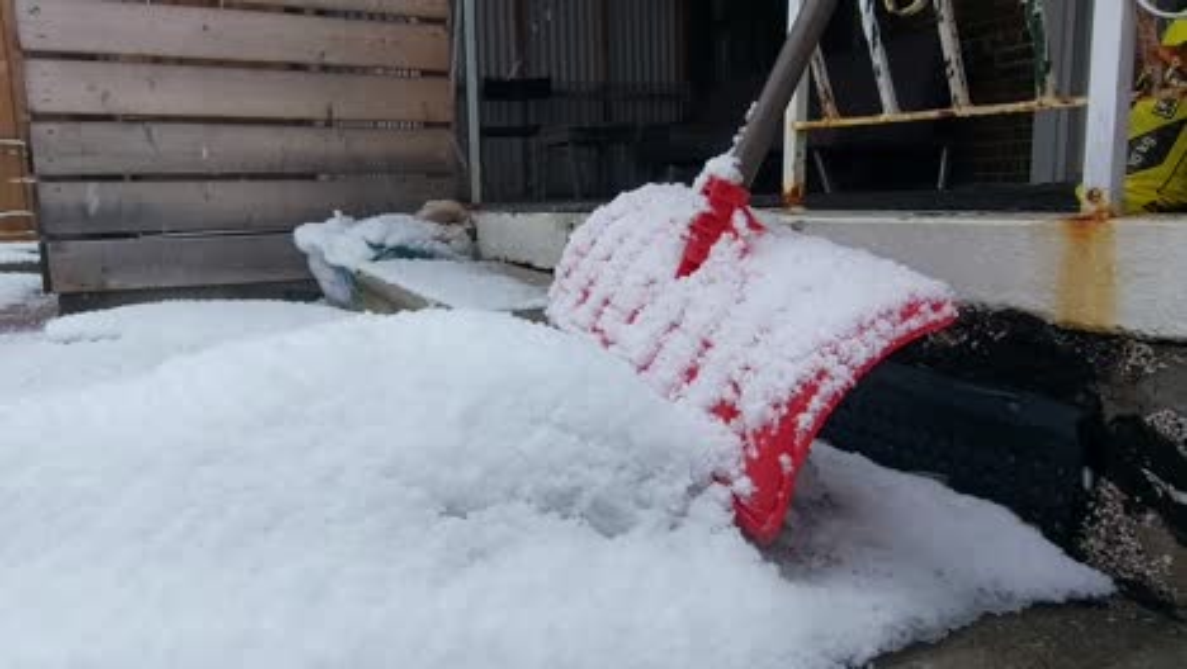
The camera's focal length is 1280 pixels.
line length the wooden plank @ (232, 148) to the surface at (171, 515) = 2.44 m.
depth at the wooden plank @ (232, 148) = 3.56 m.
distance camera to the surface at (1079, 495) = 1.44 m.
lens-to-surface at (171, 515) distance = 1.30 m.
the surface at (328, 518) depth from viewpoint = 1.31 m.
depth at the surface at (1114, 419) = 1.41 m.
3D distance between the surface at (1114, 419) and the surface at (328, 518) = 0.86 m.
